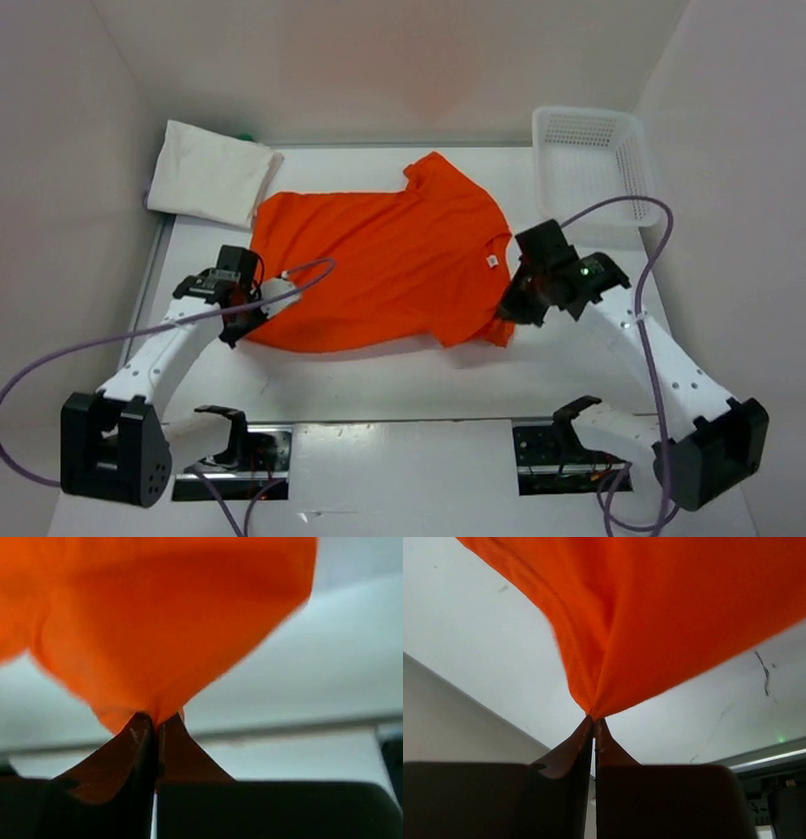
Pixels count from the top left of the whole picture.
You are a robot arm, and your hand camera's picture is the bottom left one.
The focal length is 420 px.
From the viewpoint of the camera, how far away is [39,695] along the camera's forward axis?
40.5 centimetres

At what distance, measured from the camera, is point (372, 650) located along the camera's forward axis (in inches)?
10.46

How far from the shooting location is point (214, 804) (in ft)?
0.111

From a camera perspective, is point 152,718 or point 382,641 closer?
point 152,718

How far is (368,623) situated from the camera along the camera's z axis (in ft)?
0.840

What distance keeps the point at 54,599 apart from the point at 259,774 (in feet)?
0.704

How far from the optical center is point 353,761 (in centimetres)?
32.1

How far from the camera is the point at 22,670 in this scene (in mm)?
389

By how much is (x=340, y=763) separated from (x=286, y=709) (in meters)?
0.059

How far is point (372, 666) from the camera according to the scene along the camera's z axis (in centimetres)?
27.3

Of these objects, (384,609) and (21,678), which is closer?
(384,609)

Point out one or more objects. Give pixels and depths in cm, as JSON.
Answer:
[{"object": "cloth", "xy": [72, 540], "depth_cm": 25.7}]

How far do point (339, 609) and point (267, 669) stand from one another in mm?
67

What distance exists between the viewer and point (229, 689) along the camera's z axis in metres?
0.322

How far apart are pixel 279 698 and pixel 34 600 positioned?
194 mm

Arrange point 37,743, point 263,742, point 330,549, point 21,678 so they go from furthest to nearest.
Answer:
point 37,743, point 21,678, point 263,742, point 330,549

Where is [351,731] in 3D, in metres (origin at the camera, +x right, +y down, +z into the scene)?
(0.107, 0.030, 0.308)

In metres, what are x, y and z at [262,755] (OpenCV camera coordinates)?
(0.049, 0.054, 0.347)
